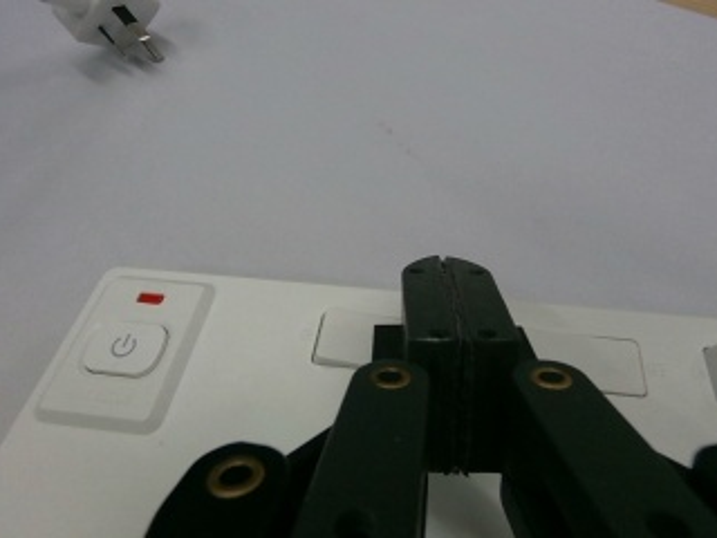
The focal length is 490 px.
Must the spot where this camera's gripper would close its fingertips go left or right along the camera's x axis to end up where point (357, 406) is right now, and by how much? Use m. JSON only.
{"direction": "left", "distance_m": 0.019}

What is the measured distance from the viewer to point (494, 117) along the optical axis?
0.197 m

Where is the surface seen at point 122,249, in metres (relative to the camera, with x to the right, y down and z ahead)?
(-0.079, -0.006, 0.171)

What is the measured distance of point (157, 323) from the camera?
12.1 cm

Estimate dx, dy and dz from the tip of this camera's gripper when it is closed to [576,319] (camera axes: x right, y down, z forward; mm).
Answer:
(33, 5, -1)

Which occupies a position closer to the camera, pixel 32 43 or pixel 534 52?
pixel 534 52

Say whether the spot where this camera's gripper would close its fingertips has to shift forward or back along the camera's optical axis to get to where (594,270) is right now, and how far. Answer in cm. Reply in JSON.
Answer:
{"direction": "forward", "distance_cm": 3.6}

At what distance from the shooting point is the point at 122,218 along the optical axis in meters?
0.181

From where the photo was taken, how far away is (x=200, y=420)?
0.346 ft

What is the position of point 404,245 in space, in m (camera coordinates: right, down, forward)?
(0.015, -0.008, 0.160)

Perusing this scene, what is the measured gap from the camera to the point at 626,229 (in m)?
0.155

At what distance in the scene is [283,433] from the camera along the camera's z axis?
0.101 metres

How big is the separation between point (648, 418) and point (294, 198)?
0.130 meters

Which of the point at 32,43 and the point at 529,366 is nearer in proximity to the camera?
the point at 529,366

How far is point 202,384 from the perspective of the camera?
0.361 feet

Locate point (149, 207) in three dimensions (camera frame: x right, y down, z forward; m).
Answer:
(-0.075, -0.022, 0.183)

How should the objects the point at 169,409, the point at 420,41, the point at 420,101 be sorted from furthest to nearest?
1. the point at 420,41
2. the point at 420,101
3. the point at 169,409

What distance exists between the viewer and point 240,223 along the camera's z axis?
0.174 metres

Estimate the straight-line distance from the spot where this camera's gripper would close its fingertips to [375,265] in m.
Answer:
0.048

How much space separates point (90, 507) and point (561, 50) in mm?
246

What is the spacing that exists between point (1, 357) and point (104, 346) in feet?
0.182

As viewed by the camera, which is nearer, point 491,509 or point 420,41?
point 491,509

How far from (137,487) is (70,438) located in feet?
0.065

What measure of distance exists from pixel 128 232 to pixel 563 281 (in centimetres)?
14.7

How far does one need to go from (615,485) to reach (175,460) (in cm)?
8.4

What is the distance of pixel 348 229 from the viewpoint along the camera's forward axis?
0.167m

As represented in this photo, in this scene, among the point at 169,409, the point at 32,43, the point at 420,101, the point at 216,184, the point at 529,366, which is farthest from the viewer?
the point at 32,43
